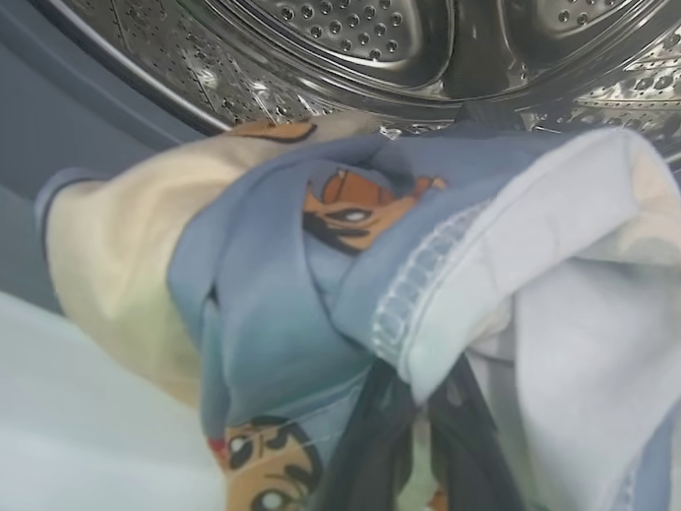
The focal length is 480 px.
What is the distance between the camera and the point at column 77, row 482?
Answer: Maybe 0.166 meters.
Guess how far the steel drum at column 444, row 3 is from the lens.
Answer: That's 0.399 meters.
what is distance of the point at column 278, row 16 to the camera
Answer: It's about 0.431 meters away.
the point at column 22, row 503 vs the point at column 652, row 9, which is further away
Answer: That would be the point at column 652, row 9.
